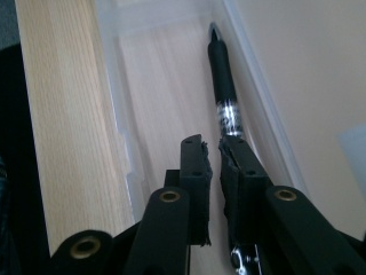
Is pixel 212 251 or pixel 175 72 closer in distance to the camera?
pixel 212 251

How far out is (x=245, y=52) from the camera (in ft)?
0.465

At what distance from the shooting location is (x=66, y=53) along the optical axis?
0.518 ft

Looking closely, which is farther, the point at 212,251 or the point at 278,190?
the point at 212,251

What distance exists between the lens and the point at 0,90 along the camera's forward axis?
0.243m

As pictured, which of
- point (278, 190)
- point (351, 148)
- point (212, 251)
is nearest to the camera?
point (278, 190)

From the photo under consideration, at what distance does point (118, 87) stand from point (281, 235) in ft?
0.396

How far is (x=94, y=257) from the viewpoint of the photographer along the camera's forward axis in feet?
0.176

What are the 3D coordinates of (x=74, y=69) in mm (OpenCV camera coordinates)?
(-66, -42, 154)

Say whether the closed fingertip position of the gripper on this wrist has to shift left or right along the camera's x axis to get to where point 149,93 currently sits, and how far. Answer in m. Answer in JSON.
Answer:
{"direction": "left", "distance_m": 0.032}

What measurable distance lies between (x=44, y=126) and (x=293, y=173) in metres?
0.139

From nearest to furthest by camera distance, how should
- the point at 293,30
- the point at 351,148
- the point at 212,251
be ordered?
the point at 212,251
the point at 351,148
the point at 293,30

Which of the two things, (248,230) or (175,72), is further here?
(175,72)

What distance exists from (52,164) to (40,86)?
50mm

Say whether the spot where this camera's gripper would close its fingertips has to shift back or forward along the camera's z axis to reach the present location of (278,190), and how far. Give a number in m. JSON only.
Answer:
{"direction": "back", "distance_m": 0.039}

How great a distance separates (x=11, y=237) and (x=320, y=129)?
207 millimetres

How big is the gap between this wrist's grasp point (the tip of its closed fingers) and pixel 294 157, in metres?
0.048

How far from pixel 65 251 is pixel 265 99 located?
0.380 ft

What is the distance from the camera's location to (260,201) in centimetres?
7.6

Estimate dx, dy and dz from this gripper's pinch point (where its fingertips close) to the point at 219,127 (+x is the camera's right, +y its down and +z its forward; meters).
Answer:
(0.006, -0.013, 0.014)

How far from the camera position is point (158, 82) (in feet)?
0.486

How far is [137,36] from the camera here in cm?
15.9

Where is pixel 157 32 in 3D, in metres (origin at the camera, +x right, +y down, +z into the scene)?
(-0.016, -0.067, 0.159)

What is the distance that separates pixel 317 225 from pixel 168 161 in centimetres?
8.5

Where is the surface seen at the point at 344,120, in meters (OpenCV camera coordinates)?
(0.090, -0.009, 0.134)

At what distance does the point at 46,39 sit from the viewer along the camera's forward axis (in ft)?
0.531

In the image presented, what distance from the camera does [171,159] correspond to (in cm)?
13.4
